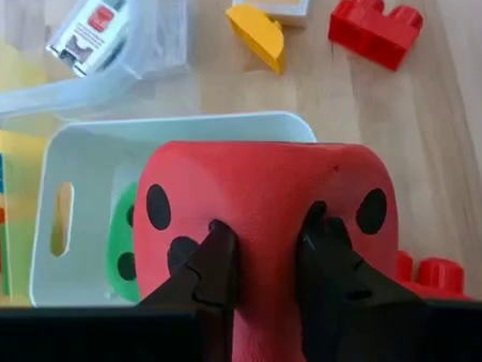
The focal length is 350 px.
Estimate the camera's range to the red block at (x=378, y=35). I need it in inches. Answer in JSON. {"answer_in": 9.9}
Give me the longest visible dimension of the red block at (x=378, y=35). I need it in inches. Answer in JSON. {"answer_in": 2.5}
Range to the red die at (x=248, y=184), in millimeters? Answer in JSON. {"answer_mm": 94}
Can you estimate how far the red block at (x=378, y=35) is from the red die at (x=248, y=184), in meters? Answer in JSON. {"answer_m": 0.216}
